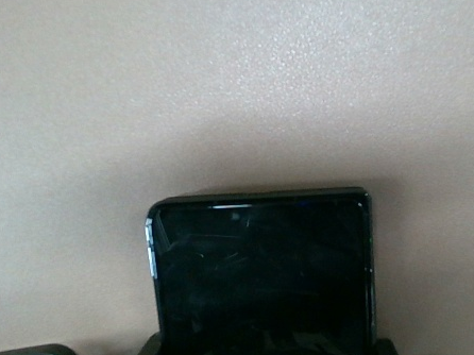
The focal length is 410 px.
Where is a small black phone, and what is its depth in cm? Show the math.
Location: (265, 290)
Endpoints: (160, 326), (374, 316)
Span in pixels = sqrt((374 - 160)**2 + (326 - 316)**2) = 214 px
True span ~ 6.7 cm
Distance = focal length * true span / span in pixels = 410 * 6.7 / 214 = 12.8 cm
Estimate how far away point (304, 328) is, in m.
0.13
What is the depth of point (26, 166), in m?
0.14
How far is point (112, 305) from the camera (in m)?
0.15
